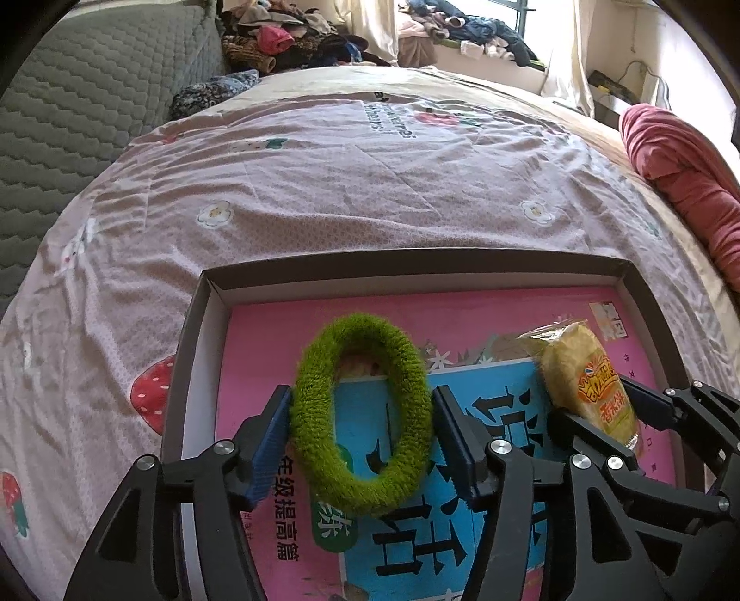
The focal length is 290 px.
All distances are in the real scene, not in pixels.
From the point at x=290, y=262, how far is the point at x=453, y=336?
0.095 m

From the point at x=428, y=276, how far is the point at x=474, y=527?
0.132 m

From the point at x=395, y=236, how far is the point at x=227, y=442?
0.151 m

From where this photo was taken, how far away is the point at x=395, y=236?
0.179 m

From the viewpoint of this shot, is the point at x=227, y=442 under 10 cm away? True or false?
True

